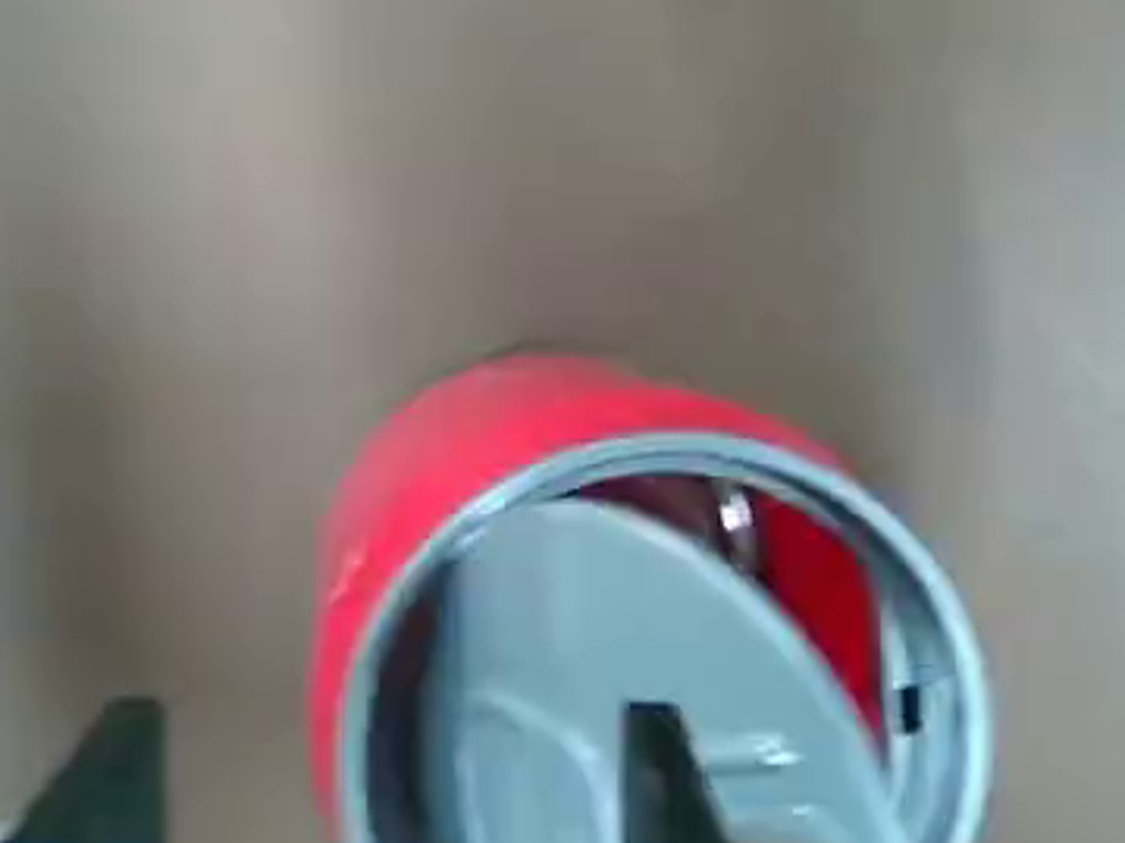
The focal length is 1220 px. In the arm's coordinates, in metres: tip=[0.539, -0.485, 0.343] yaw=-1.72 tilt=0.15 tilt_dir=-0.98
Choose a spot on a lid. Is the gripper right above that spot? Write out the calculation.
Lid: pixel (575, 606)
Going straight down, the gripper lands at: (358, 465)
Gap right in the picture ≈ 0.049 m
Gap up in the picture ≈ -0.013 m
Picture right, in the arm's axes = (cos(yaw), sin(yaw)) = (cos(-1.72), sin(-1.72)) = (-0.149, -0.989)
Picture up, in the arm's axes = (-sin(yaw), cos(yaw)) = (0.989, -0.149)
Move = gap right × picture right + gap up × picture up = 0.049 × (-0.149, -0.989) + (-0.013) × (0.989, -0.149) = (-0.020, -0.047) m
Goal = tip + move = (0.539, -0.485) + (-0.020, -0.047) = (0.519, -0.532) m
Length of the move = √((-0.020)² + (-0.047)²) = 0.051 m
Lined up (within 0.02 m)? 0.051 ≥ 0.02, so no
